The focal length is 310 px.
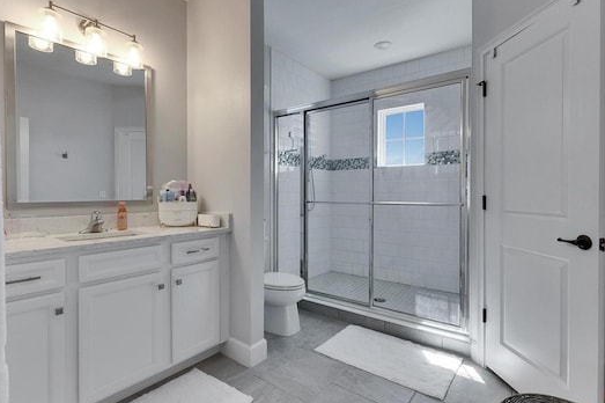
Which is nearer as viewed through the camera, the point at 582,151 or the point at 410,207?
the point at 582,151

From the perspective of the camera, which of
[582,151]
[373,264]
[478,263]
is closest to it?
[582,151]

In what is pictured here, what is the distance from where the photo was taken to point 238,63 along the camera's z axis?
2.14 m

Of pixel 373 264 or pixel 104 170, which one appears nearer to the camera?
pixel 104 170

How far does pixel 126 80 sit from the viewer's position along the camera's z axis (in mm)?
2196

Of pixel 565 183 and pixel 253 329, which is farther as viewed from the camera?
pixel 253 329

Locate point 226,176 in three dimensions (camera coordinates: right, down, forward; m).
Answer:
(-0.55, -0.18, 2.27)

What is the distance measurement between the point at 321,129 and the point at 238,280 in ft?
7.21

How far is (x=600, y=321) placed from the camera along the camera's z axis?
4.42 feet

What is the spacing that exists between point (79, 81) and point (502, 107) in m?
2.63

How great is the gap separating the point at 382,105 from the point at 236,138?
1839 mm

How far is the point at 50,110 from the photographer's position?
1.89 m

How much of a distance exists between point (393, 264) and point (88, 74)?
3.32 meters

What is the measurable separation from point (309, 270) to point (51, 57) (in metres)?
2.82

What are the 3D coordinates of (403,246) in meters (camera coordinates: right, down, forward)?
(1.15, 0.50, 3.60)

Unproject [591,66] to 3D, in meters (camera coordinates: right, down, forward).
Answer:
(1.28, -0.60, 1.34)

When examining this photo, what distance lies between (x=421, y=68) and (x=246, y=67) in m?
2.36

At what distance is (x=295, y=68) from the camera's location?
370 cm

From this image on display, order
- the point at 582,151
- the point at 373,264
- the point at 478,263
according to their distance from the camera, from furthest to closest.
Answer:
the point at 373,264
the point at 478,263
the point at 582,151

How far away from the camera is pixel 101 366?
164 cm

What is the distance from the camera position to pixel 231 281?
7.38 ft

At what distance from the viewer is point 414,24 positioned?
2841mm

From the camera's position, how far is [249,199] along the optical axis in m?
2.12
